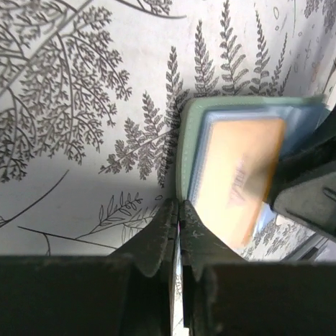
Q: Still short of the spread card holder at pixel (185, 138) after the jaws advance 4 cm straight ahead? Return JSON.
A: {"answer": false}
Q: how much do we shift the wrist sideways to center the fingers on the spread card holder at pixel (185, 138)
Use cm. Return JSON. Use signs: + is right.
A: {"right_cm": 0.4}
